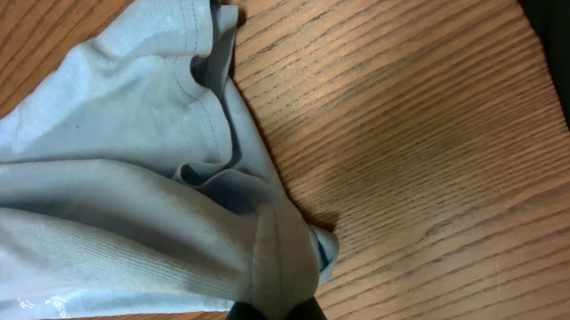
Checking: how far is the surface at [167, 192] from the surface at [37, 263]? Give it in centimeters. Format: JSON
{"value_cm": 11.2}
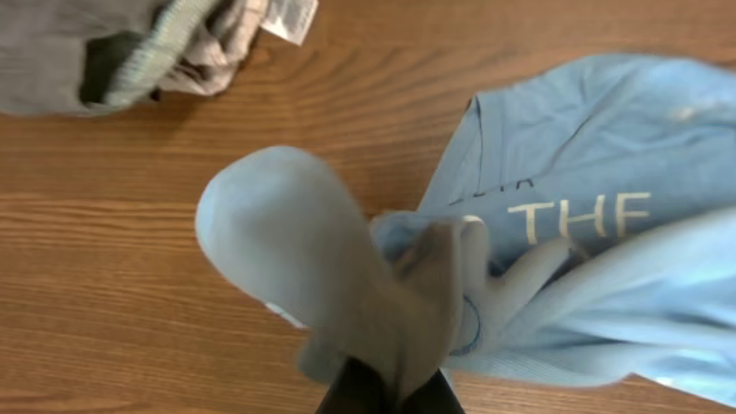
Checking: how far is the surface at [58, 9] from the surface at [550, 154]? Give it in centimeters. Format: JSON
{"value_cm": 32.9}
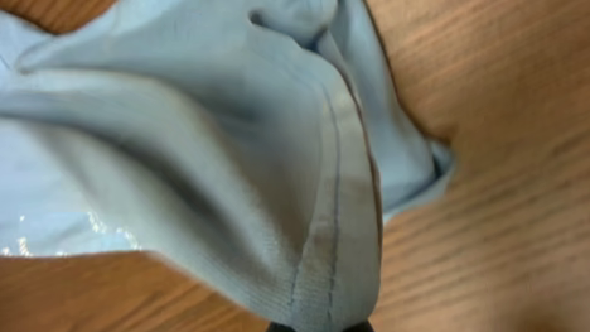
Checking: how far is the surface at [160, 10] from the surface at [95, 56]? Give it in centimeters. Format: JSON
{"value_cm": 6.1}
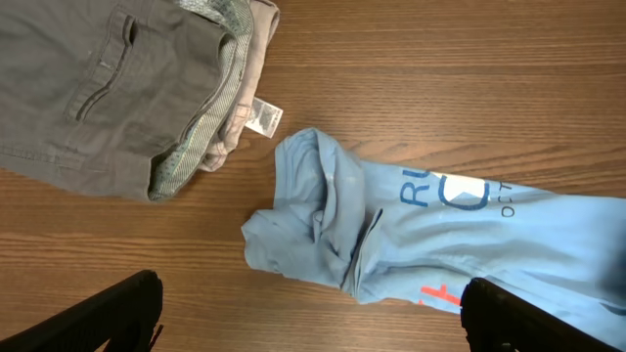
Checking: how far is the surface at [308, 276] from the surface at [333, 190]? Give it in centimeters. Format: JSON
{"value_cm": 10.7}
